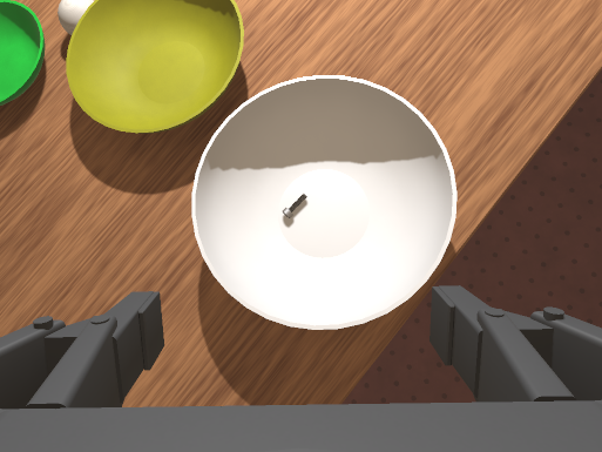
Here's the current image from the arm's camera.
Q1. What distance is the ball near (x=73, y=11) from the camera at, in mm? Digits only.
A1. 413

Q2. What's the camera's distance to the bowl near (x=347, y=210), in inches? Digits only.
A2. 14.7

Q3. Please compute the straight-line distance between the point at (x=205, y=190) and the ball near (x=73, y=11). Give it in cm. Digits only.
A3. 24.4

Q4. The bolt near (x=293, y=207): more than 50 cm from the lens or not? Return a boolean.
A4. false

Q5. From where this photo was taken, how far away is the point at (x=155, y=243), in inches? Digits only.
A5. 15.4

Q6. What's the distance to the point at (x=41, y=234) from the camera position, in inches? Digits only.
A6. 16.1

